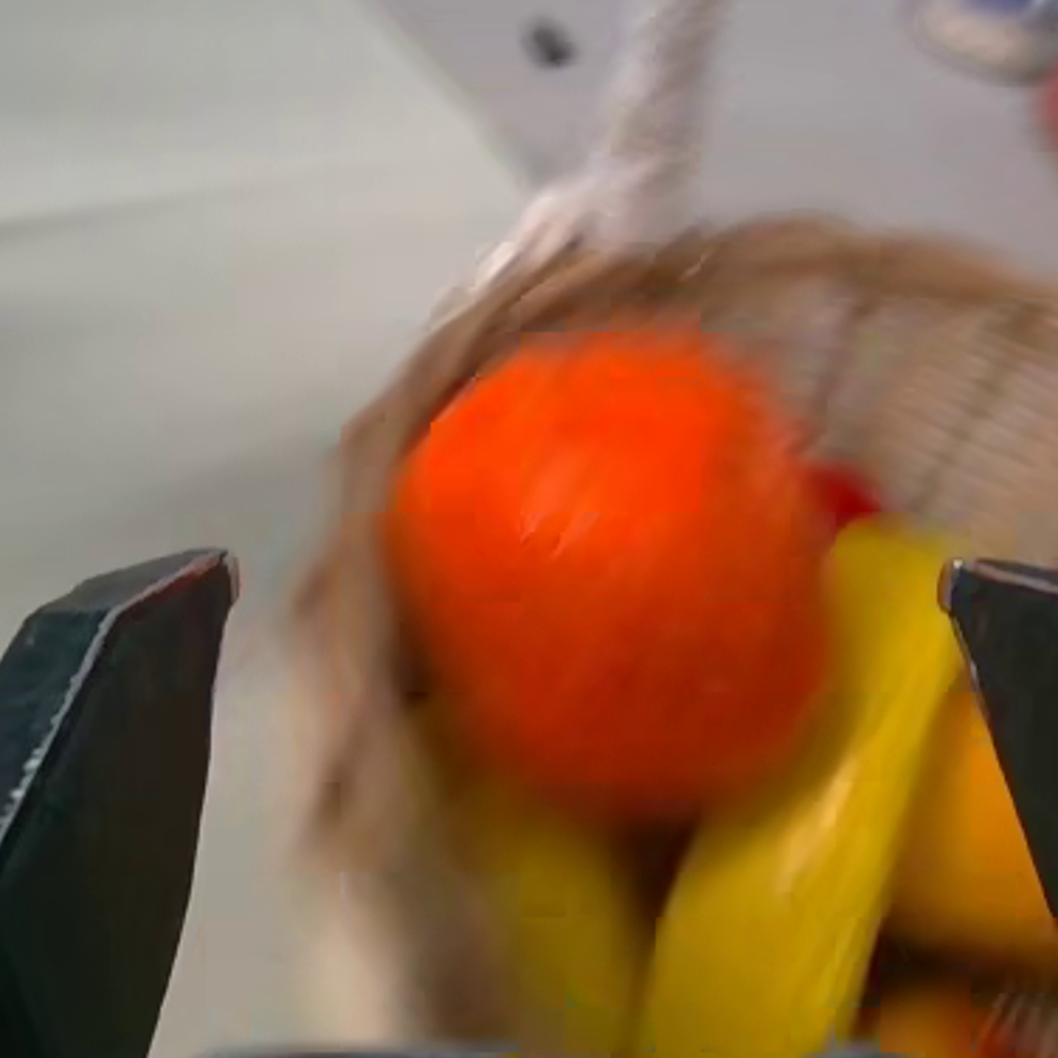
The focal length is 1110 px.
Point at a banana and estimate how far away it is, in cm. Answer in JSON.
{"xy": [775, 915], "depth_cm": 16.6}
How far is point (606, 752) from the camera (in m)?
0.157
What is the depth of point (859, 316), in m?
0.250
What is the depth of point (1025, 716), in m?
0.091
